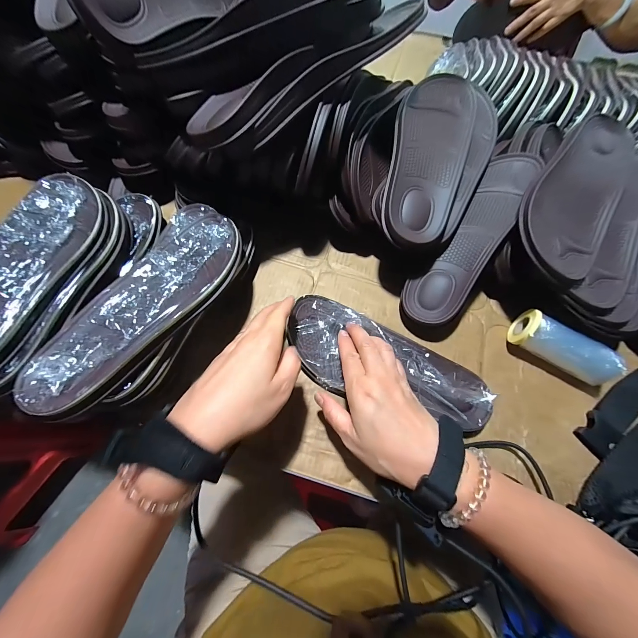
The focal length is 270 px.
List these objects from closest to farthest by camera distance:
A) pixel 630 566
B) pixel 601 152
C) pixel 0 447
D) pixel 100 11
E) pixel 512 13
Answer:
pixel 630 566 → pixel 100 11 → pixel 601 152 → pixel 512 13 → pixel 0 447

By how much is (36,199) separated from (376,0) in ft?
1.443

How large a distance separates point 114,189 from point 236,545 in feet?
1.758

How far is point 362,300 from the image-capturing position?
14.91 inches

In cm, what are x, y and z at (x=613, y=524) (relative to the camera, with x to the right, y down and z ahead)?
(28.4, 19.8, 26.4)

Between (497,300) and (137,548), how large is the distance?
45.6cm

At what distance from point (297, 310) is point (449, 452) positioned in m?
0.215

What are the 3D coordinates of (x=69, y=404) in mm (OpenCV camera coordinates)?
(-205, 70, 225)

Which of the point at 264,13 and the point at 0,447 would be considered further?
the point at 0,447

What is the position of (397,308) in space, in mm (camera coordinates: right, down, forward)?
(107, -14, 374)

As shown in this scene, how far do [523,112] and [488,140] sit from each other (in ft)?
0.575

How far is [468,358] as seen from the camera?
35.6 centimetres

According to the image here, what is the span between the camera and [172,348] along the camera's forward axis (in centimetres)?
28.3

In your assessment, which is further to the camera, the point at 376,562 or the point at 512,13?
the point at 512,13

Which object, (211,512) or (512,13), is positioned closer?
(211,512)

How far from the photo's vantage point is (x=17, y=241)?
0.974 ft

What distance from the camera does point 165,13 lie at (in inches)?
12.24

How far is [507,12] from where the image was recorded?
60.2cm

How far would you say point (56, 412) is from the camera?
223 millimetres

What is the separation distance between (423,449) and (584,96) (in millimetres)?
593

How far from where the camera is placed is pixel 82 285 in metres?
0.299

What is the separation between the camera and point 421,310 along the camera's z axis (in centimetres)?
34.5

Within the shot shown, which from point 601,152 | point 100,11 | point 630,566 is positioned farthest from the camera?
point 601,152
